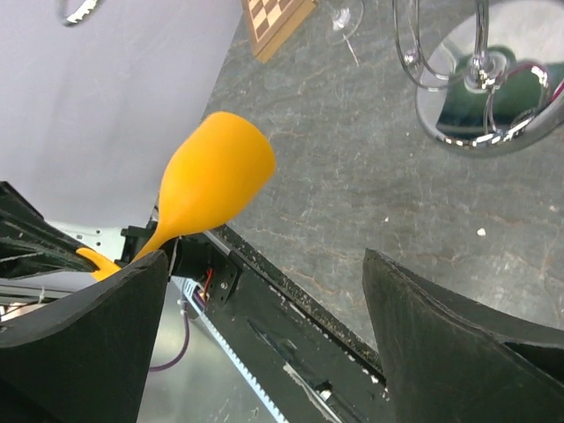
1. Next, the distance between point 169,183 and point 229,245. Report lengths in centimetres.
32.8cm
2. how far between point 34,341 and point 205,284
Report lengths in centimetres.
58.9cm
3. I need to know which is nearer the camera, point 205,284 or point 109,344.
Point 109,344
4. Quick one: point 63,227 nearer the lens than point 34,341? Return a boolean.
False
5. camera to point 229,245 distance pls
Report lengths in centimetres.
62.7cm
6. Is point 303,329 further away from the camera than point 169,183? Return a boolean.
True
